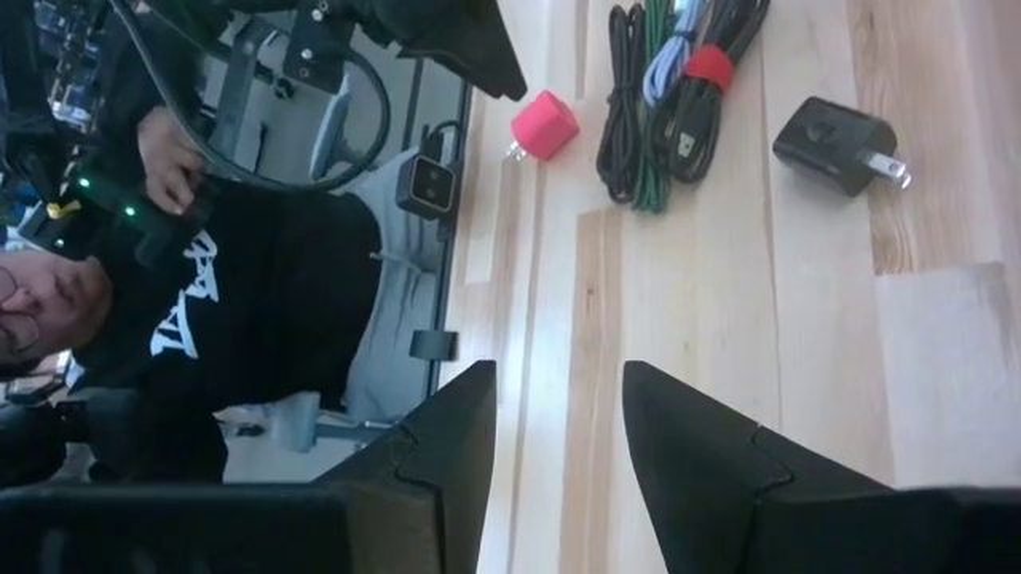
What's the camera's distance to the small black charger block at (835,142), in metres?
about 0.239 m
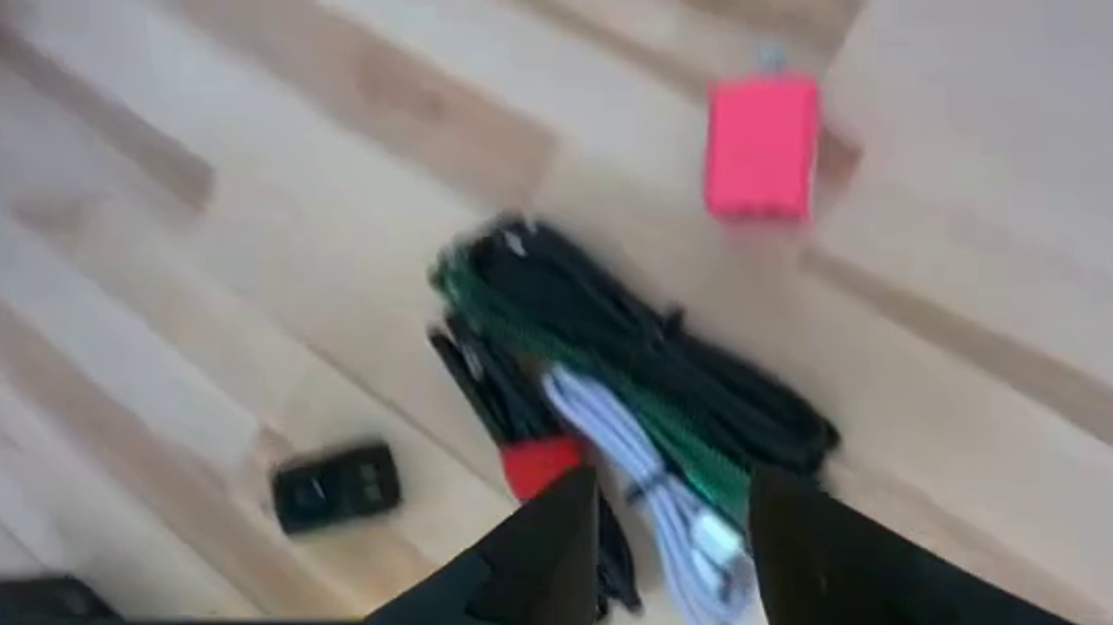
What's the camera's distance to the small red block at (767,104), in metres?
about 0.204 m
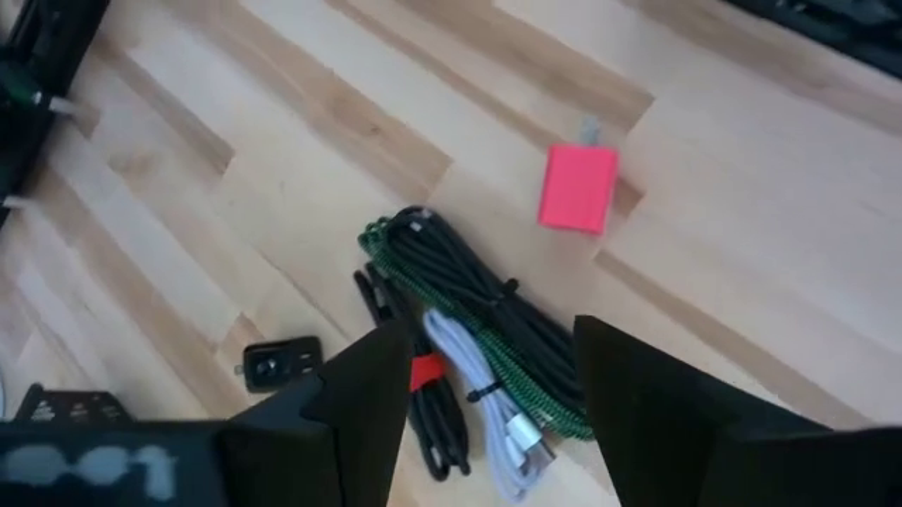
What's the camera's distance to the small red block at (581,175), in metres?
about 0.219 m
